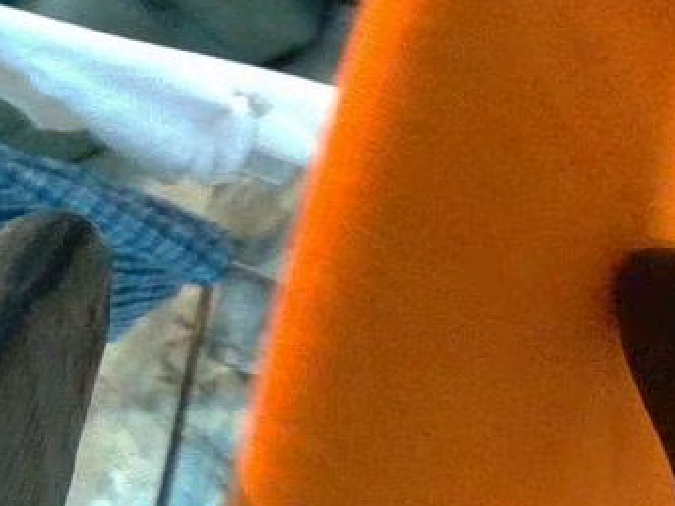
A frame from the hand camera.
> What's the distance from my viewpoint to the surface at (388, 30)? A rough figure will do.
about 8 centimetres
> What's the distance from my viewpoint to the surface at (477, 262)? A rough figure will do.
about 9 centimetres
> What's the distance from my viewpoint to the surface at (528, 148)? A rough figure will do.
about 9 centimetres
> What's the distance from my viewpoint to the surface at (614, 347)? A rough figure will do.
about 10 centimetres
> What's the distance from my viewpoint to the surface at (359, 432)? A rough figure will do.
about 8 centimetres
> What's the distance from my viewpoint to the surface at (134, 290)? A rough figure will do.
about 75 centimetres
